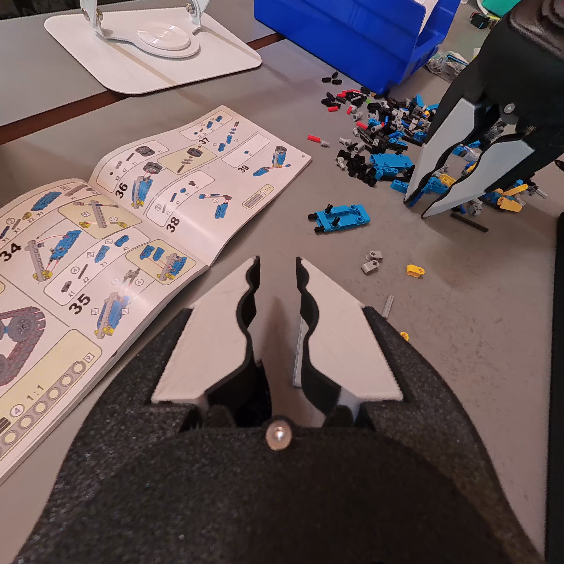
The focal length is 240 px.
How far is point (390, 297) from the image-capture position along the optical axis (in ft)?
0.697

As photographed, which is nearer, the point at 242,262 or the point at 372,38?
the point at 242,262

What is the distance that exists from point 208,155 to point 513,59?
0.750 ft

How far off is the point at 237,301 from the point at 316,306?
0.106ft

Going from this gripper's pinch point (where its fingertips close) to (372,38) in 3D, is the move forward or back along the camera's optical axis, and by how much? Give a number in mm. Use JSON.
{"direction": "forward", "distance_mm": 184}

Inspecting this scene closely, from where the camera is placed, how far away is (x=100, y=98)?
0.248 m

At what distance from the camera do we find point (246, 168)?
0.800ft

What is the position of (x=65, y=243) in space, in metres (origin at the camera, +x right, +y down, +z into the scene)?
(-0.144, -0.026, 0.158)

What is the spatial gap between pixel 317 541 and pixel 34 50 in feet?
1.502

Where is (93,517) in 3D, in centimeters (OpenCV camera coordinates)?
(-3.2, 4.0, 4.1)

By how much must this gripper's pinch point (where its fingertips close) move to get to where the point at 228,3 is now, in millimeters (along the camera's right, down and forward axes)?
(-95, -475, 262)

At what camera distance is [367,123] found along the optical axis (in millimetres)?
341

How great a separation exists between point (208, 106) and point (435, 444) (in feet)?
1.169

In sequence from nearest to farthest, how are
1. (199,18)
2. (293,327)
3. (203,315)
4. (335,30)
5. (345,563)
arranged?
(345,563)
(203,315)
(293,327)
(199,18)
(335,30)

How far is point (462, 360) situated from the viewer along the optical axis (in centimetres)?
20.4

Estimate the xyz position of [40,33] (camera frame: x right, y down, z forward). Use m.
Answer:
(-0.277, -0.285, 0.272)

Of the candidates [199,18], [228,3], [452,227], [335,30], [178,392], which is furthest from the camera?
[228,3]

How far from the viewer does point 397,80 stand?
35.3 cm

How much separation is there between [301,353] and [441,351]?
0.413 feet

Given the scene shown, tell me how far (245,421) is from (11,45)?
1.457 feet

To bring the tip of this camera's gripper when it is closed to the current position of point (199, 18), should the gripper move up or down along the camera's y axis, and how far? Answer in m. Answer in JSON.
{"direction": "up", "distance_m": 0.358}

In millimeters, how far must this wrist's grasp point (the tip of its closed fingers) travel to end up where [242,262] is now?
59

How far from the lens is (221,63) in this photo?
32.0 centimetres

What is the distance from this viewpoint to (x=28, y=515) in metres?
0.114

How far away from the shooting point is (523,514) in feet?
0.528

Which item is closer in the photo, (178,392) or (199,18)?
(178,392)
